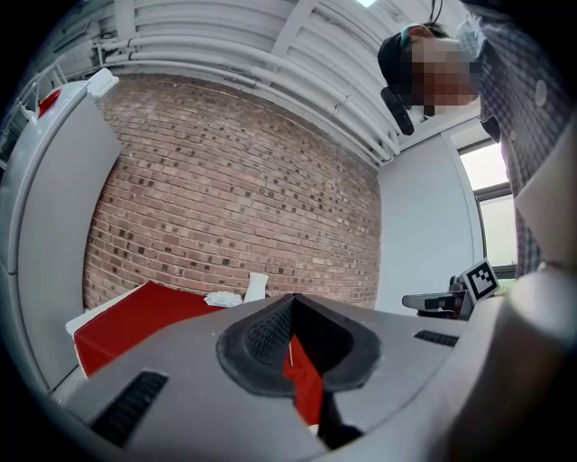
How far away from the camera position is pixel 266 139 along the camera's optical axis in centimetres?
100.7

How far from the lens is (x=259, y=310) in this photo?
81mm

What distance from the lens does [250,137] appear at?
945 millimetres

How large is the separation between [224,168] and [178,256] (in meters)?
0.64

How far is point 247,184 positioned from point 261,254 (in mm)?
494

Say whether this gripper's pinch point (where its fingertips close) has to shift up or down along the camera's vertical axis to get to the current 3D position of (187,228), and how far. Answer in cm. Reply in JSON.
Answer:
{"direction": "up", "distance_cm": 5.6}

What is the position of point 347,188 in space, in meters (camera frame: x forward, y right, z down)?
(1.374, 0.609, -0.443)

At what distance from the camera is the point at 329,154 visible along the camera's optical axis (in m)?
1.32

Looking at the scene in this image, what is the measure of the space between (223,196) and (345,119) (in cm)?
139.4

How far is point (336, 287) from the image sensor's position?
1.14 metres

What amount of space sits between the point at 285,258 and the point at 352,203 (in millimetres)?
955

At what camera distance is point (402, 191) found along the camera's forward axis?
56.48 inches

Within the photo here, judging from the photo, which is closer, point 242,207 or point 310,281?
point 242,207

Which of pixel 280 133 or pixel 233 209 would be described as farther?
pixel 280 133

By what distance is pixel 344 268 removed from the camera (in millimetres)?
1214

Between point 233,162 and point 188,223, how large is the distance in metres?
0.51

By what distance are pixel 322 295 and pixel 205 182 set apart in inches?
48.15

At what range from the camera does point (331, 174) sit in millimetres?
1284

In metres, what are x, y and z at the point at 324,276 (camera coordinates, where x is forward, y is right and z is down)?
(1.095, 0.278, 0.399)

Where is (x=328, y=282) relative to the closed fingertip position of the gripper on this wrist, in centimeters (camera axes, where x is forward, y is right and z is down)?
(99.9, 31.6, 41.0)

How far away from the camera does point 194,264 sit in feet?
2.28

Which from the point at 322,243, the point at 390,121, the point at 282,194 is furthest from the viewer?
the point at 390,121

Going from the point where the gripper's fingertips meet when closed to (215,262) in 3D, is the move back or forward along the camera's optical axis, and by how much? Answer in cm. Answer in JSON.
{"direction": "forward", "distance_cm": 64.2}

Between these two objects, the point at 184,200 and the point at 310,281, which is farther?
the point at 310,281

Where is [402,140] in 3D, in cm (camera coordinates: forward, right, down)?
(134.3, 151.3, -120.9)

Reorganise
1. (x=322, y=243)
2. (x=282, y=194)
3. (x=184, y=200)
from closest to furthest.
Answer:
1. (x=184, y=200)
2. (x=282, y=194)
3. (x=322, y=243)

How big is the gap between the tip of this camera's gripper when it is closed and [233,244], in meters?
0.80
